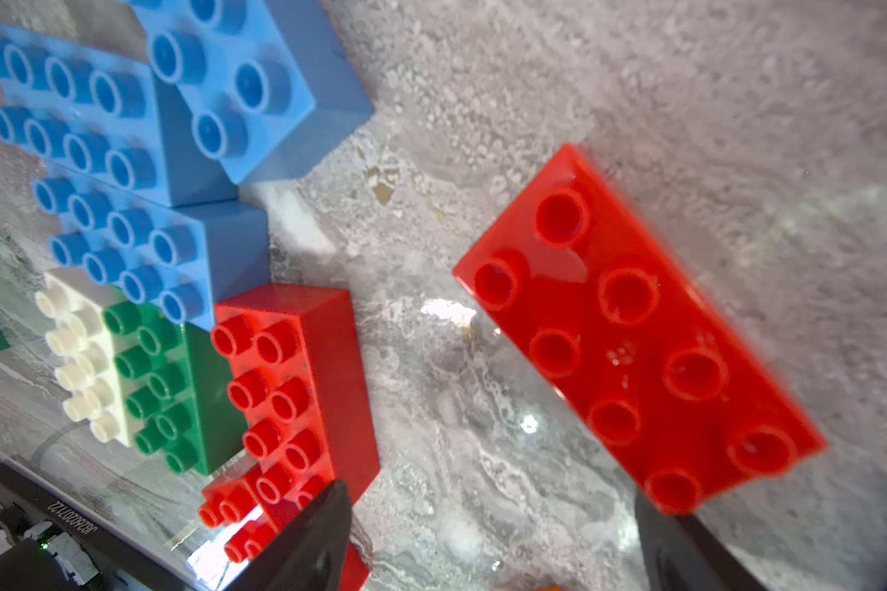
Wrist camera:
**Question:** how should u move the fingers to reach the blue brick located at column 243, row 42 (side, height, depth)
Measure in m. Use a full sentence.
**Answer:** It's 0.050 m to the left, 0.096 m up and 0.023 m forward.

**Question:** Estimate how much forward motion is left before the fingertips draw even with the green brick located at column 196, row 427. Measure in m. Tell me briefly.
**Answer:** Approx. 0.031 m.

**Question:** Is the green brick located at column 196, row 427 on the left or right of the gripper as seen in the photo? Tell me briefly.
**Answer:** Left, that's it.

